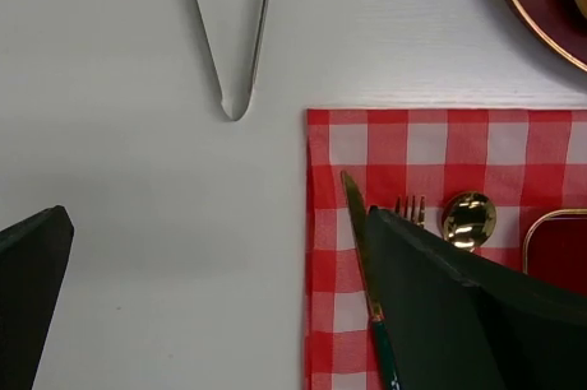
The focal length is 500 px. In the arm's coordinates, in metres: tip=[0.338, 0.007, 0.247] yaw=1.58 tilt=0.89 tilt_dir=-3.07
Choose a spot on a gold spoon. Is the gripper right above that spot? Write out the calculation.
Gold spoon: pixel (468, 216)
Spot straight below the gripper: (251, 183)
Offset right in the image: about 0.159 m
Offset up in the image: about -0.024 m
Image right, in the arm's axes = (cos(yaw), sin(yaw)) = (cos(1.58), sin(1.58)) = (-0.009, 1.000)
Image up, in the arm's axes = (-sin(yaw), cos(yaw)) = (-1.000, -0.009)
Move = offset right * image right + offset up * image up = 0.159 * (-0.009, 1.000) + (-0.024) * (-1.000, -0.009) = (0.023, 0.159) m
New position = tip + move = (0.338, 0.007) + (0.023, 0.159) = (0.361, 0.166) m
Distance to move = sqrt(0.023^2 + 0.159^2) = 0.161 m
Lined up (within 0.02 m)? 0.161 >= 0.02, so no
